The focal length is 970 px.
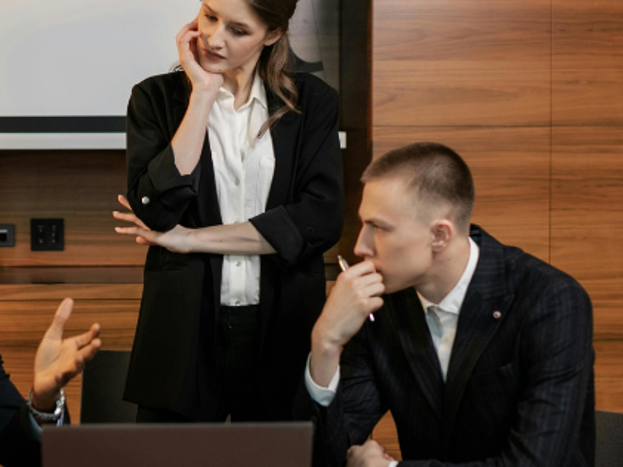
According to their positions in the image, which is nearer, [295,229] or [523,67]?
[295,229]

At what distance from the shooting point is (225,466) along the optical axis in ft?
3.46

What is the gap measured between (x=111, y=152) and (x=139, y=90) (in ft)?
4.41

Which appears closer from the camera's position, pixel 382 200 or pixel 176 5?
pixel 382 200

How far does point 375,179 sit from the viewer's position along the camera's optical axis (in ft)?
5.42

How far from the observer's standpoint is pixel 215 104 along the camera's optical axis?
2140 millimetres

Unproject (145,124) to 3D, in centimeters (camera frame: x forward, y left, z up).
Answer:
(209, 36, 24)

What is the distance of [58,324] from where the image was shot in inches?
56.6

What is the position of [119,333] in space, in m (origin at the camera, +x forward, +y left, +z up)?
(3.03, 0.61, -0.32)

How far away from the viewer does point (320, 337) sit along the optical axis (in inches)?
60.9

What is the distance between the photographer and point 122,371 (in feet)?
6.91

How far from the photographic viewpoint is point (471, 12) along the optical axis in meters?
3.19

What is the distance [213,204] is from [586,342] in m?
0.82

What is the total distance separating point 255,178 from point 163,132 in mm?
223

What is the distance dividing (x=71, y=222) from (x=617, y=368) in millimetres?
1916

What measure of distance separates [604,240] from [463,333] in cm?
184

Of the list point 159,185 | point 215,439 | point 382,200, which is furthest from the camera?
point 159,185

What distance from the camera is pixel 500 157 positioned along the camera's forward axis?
127 inches

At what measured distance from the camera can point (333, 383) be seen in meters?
1.58

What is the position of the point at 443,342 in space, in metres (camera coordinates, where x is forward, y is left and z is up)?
(1.69, -0.22, -0.18)

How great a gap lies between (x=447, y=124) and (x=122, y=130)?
1.05 m

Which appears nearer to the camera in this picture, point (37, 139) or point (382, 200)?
point (382, 200)

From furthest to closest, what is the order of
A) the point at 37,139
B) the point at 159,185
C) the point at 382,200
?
the point at 37,139, the point at 159,185, the point at 382,200
